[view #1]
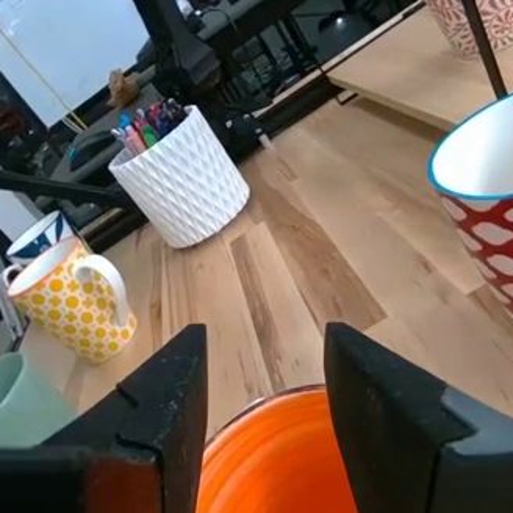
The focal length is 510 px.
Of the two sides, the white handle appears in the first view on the left.
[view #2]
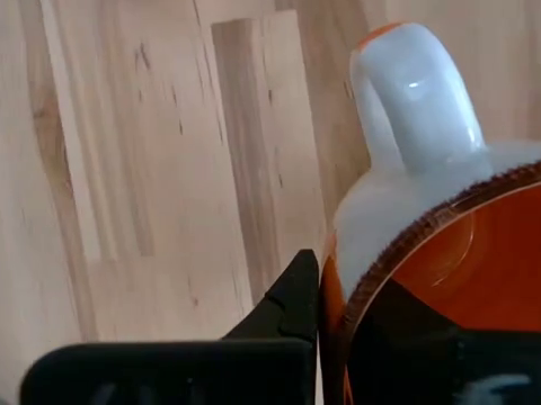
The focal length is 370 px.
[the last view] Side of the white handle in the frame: right.
